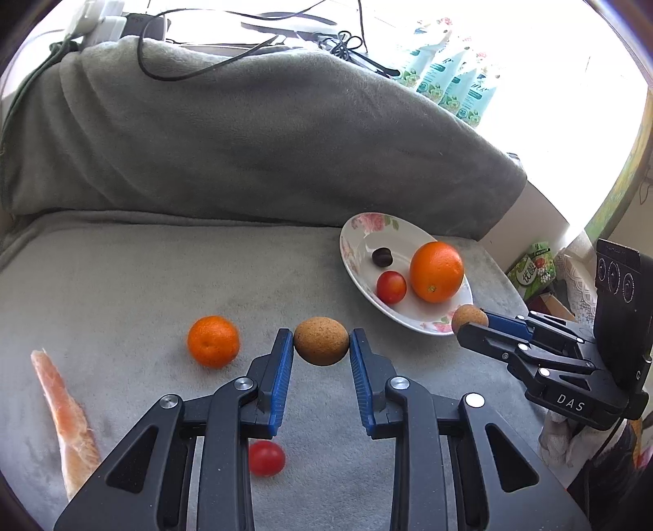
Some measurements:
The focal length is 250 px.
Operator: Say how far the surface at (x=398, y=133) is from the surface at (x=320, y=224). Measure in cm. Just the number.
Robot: 14.4
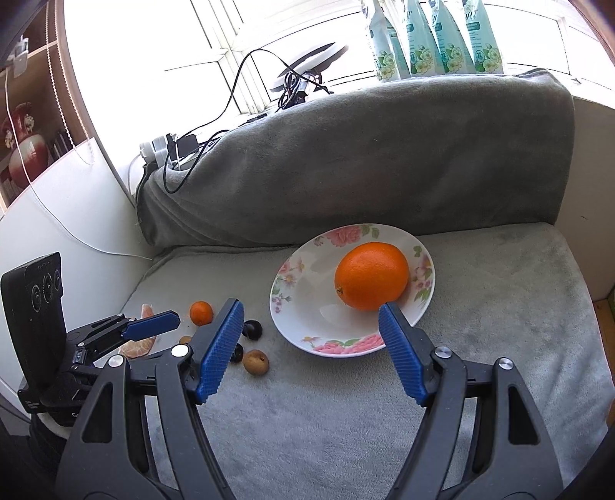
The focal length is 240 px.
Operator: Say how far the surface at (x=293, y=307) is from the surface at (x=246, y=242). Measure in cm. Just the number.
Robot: 19.5
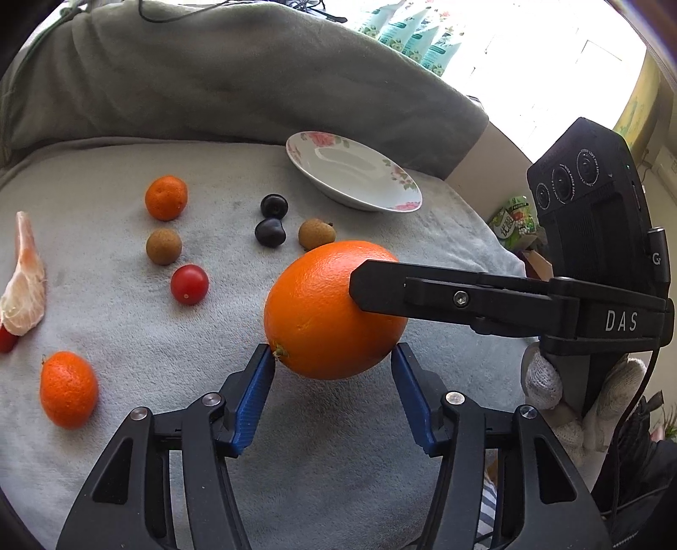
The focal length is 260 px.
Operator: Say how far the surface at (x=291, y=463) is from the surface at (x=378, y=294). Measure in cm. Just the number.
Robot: 9.9
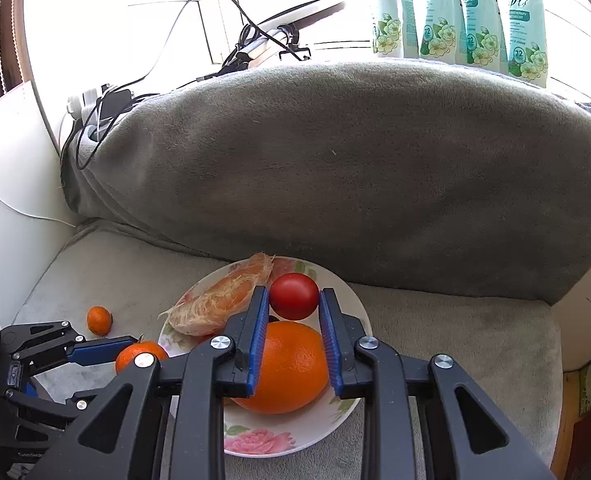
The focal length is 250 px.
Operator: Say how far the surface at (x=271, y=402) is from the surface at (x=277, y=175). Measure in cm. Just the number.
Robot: 15.2
